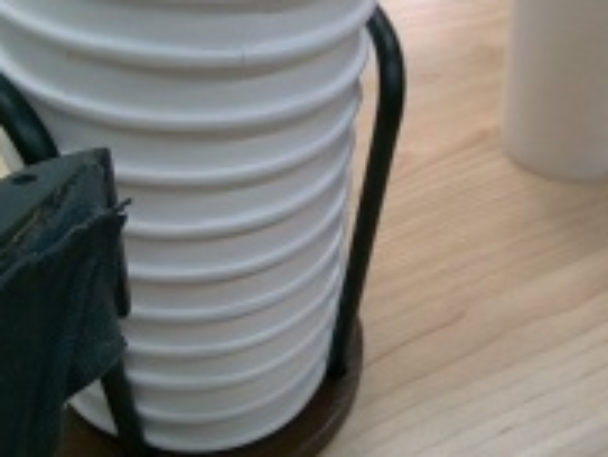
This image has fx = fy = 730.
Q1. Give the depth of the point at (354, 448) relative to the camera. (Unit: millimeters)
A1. 238 mm

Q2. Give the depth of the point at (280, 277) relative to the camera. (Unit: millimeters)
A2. 189 mm

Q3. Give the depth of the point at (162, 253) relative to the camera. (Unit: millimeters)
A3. 171 mm

